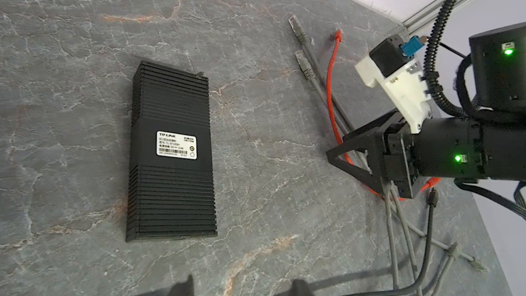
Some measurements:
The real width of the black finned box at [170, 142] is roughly 3 inches.
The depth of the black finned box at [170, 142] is 10 inches.
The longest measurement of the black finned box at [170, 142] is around 5 inches.
